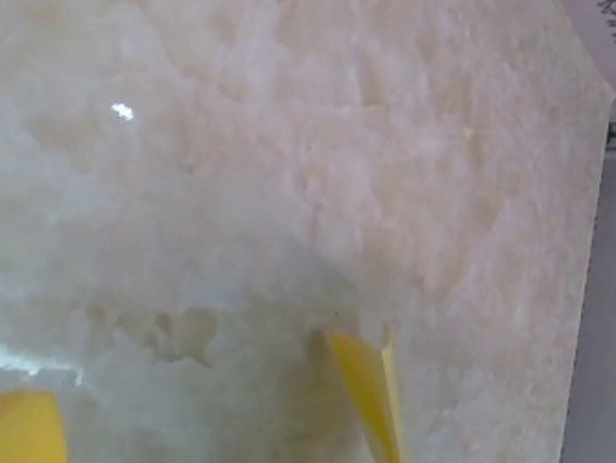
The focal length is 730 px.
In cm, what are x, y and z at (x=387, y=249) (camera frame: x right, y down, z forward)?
(5.3, 1.1, 48.0)

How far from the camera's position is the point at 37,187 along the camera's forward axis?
278 mm

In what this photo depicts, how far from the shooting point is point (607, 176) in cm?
95.5

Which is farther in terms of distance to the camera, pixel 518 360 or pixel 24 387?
pixel 518 360

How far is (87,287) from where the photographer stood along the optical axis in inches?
11.82

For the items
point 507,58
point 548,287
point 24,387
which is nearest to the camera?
point 24,387

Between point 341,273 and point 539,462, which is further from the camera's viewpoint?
point 539,462

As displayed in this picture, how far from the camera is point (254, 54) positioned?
36.2cm

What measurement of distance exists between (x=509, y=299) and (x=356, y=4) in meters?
0.335

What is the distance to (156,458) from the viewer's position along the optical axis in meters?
0.337

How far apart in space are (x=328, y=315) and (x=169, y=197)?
0.144 meters

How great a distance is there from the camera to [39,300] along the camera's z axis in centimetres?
28.3

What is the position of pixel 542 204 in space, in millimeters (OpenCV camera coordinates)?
(233, -27, 708)

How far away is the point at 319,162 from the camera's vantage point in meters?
0.413

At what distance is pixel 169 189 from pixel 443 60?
27.3 centimetres

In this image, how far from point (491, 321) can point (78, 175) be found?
427mm

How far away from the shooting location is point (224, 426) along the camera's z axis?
372mm
